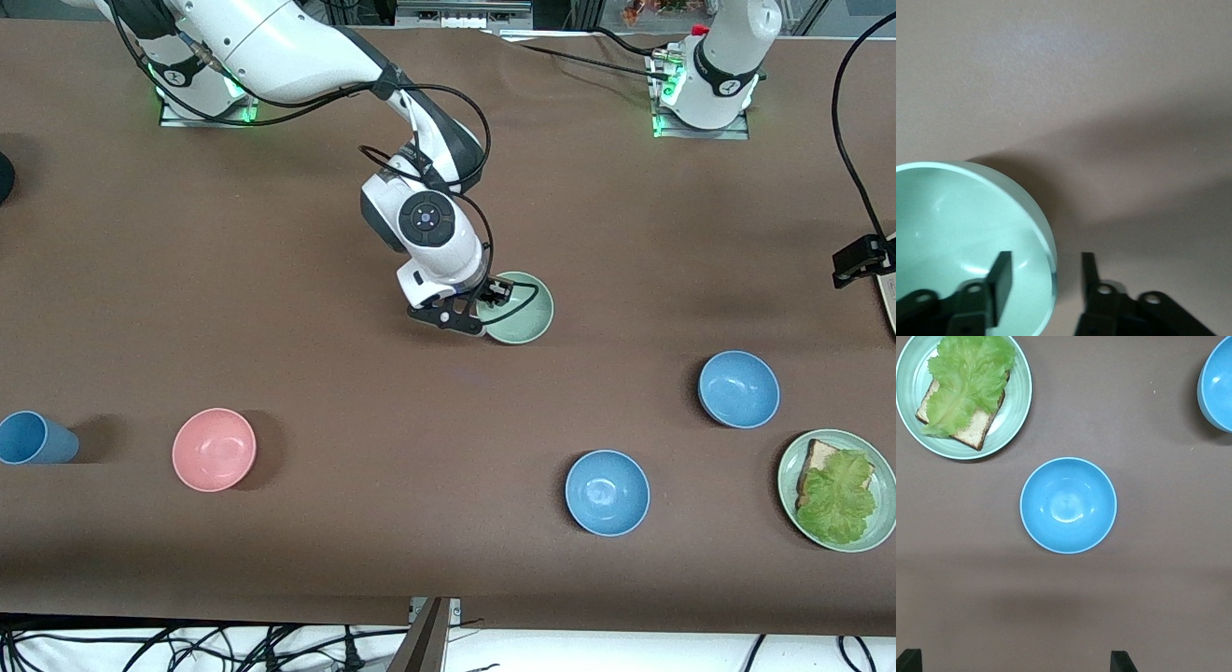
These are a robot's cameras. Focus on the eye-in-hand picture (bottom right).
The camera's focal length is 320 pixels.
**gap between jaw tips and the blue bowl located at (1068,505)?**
About 13.7 in straight-line.

